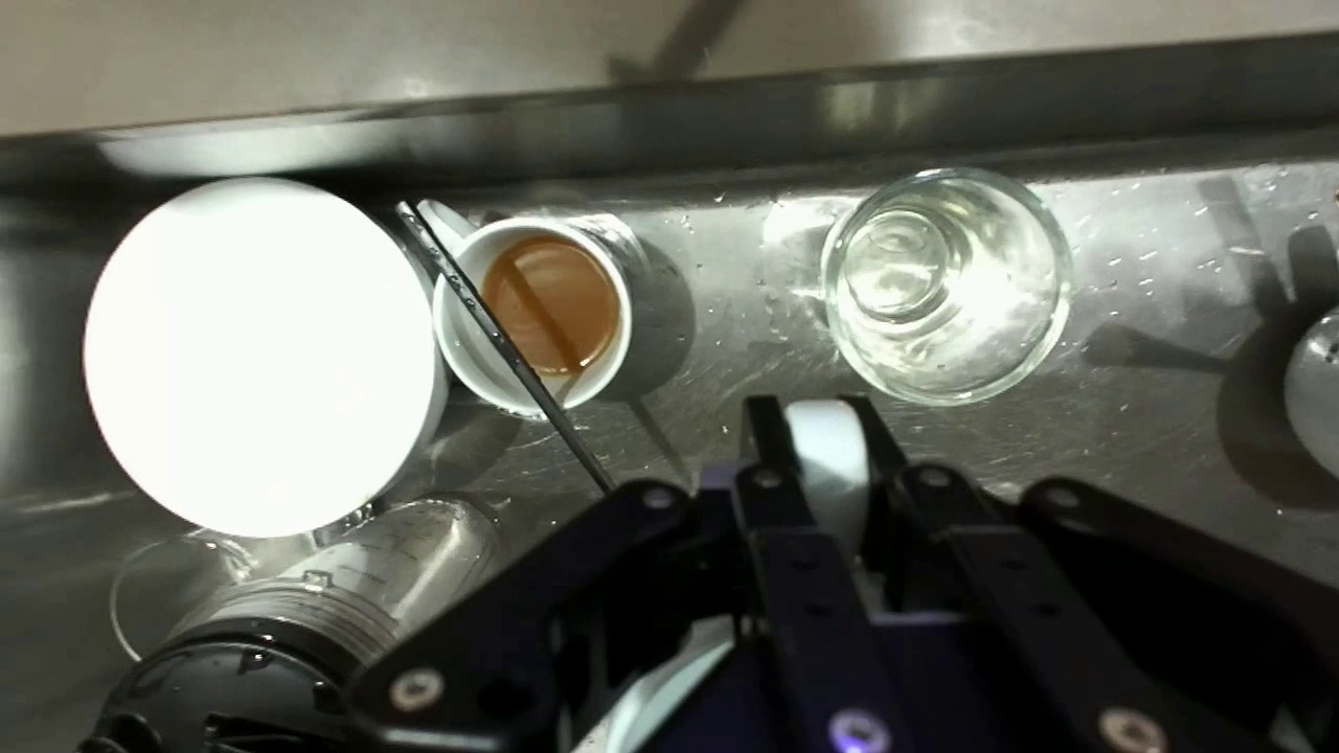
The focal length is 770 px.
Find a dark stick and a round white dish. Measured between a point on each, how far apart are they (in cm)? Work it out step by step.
Dark stick: pixel (492, 326), depth: about 33.5 cm
Round white dish: pixel (261, 356), depth: about 34.6 cm
Difference across the image: about 10.8 cm
Depth difference = 34.6 - 33.5 = 1.1 cm
Total distance = sqrt(difference across the image^2 + depth difference^2) = sqrt(10.8^2 + 1.1^2) = 10.9 cm
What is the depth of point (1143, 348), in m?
0.398
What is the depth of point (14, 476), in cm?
38.7
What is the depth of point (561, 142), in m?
0.281
